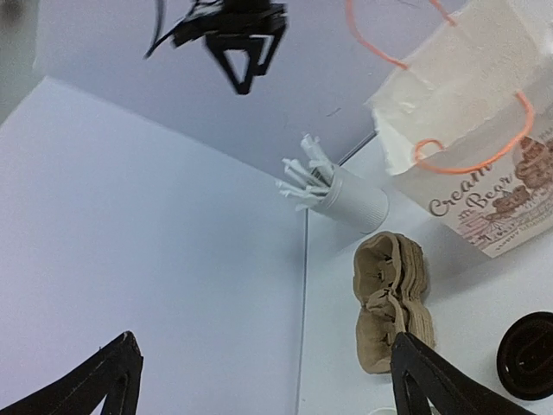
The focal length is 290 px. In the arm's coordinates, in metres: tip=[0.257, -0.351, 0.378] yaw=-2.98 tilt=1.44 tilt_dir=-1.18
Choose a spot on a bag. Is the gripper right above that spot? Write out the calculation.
Bag: pixel (460, 97)
Going straight down, the gripper lands at: (531, 367)
Offset right in the picture ≈ 0.125 m (measured in the arm's xy plane; from this camera angle, the point appears left of the landing spot)
Offset up in the picture ≈ 0.239 m
Picture right, in the arm's axes = (cos(yaw), sin(yaw)) = (cos(-2.98), sin(-2.98)) = (-0.987, -0.161)
Picture up, in the arm's axes = (-sin(yaw), cos(yaw)) = (0.161, -0.987)
Move = offset right × picture right + offset up × picture up = 0.125 × (-0.987, -0.161) + 0.239 × (0.161, -0.987) = (-0.085, -0.256) m
Goal = tip + move = (0.257, -0.351) + (-0.085, -0.256) = (0.172, -0.607) m
Length of the move = √((-0.085)² + (-0.256)²) = 0.270 m
Lined up (within 0.02 m)? 0.270 ≥ 0.02, so no
